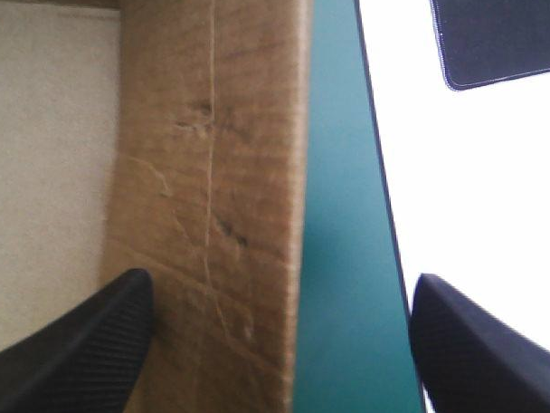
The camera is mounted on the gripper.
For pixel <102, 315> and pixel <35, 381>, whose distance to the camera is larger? pixel <102, 315>
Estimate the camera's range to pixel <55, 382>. 7.2 centimeters
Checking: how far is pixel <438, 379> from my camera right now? 9.6 centimeters
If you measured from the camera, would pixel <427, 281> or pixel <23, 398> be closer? pixel <23, 398>
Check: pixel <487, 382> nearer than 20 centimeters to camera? yes
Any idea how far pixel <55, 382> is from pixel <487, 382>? 7.0 centimeters
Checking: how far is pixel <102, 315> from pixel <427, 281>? 7.5 centimeters
